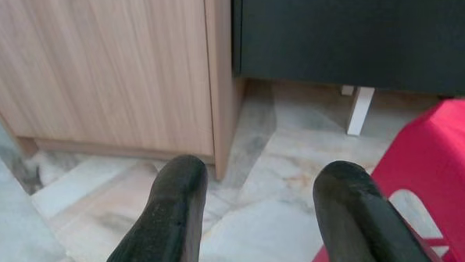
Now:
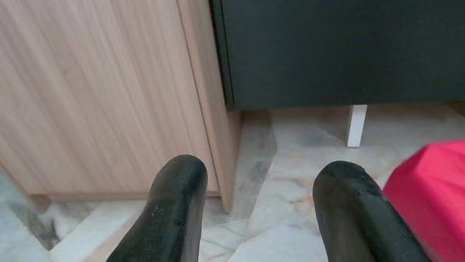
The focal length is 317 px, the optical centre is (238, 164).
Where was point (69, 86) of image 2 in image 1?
[73, 18]
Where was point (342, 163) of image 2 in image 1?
on the gripper
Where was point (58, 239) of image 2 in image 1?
[41, 185]
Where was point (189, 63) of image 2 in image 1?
[202, 9]
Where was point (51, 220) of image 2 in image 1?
[36, 166]
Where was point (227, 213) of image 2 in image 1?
[219, 181]
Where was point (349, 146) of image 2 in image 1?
[349, 134]
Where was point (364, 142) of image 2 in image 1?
[364, 132]
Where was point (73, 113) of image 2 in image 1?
[74, 49]
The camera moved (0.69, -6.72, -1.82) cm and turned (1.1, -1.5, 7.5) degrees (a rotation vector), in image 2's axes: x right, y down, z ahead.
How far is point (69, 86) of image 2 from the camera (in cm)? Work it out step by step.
Match in image 1: (73, 18)
Lens distortion: small
Without the rotation = (73, 18) rotated by (-1.1, 1.5, -7.5) degrees = (68, 49)
Disparity in y = 49 - 86 = -37 px
Pixels from centre = 49 - 164 = -115 px
Depth = (focal length · move down - pixels from centre · move ahead) / disparity = (317 · (-6.72) - (-115) · (-1.82)) / (-37) = (-2130.24 - 209.3) / (-37) = -2339.54 / (-37) = 63.2 cm
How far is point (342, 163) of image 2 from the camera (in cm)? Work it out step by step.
Match in image 1: it moves with the camera, so can't triangulate
Estimated depth ≈ 9.9 cm
